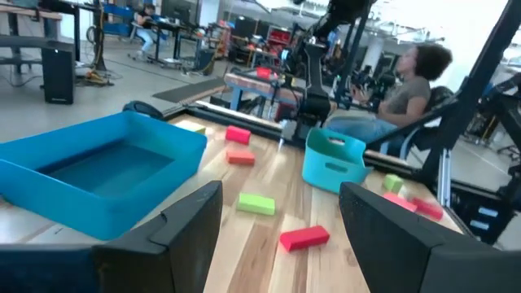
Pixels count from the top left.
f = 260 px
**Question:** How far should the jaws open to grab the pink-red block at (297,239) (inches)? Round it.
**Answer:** about 1 inch

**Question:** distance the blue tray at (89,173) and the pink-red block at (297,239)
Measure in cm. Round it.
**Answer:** about 34 centimetres

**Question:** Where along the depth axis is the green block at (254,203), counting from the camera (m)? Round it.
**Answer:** about 0.43 metres

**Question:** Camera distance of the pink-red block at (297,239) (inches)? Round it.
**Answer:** about 15 inches

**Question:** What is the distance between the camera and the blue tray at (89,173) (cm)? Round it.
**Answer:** about 42 centimetres

